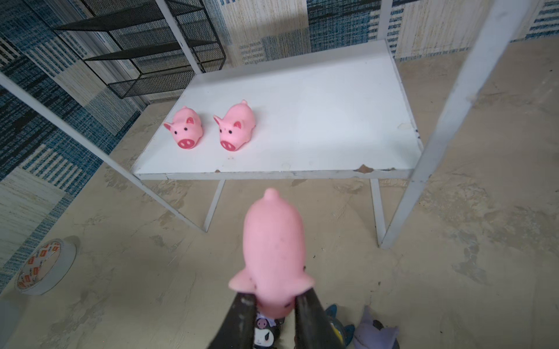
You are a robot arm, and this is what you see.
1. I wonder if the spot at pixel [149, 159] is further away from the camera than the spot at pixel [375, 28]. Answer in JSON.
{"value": false}
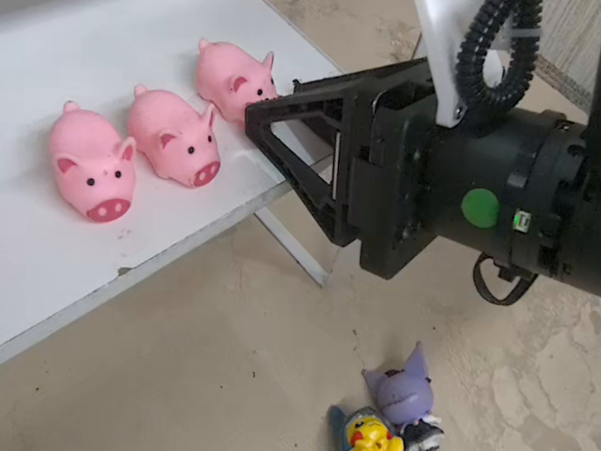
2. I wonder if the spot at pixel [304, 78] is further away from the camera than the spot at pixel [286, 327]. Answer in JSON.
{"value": false}
